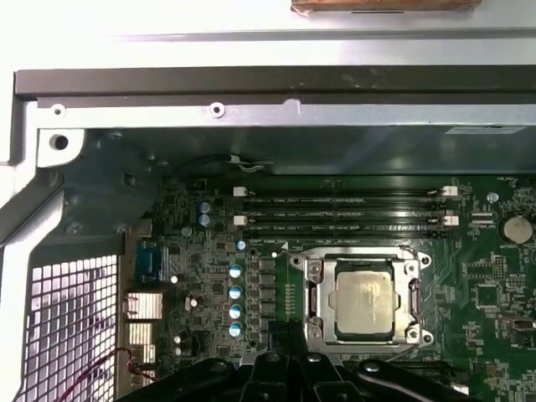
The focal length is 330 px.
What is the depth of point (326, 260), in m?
0.24
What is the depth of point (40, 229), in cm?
11.6
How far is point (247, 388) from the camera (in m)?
0.09
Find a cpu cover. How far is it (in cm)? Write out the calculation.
Pixel: (317, 301)
Edge pixels: (361, 247), (361, 354)
Span in the image = 354 - 247 = 107 px
True span: about 7.7 cm
Distance from the camera = focal length * true span / span in the image = 330 * 7.7 / 107 = 23.7 cm
